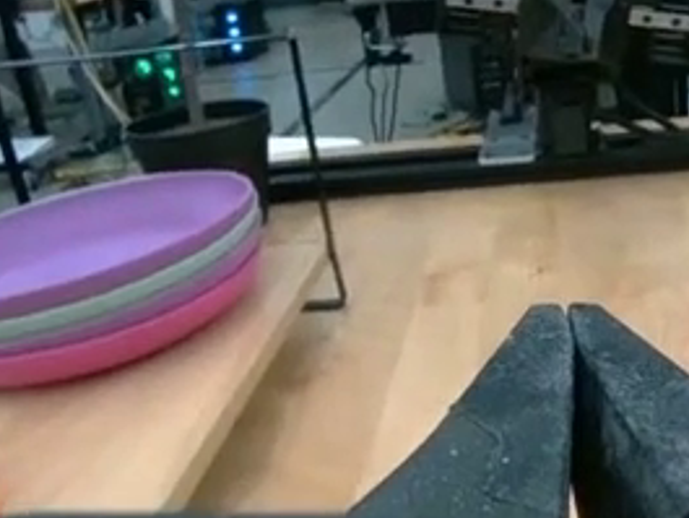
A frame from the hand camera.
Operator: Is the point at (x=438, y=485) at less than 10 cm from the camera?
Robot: yes
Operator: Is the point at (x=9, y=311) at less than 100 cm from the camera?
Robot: yes
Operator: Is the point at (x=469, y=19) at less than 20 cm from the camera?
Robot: no
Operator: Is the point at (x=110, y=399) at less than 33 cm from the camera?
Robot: no
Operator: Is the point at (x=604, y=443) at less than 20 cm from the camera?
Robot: yes
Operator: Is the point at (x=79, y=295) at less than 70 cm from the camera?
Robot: yes
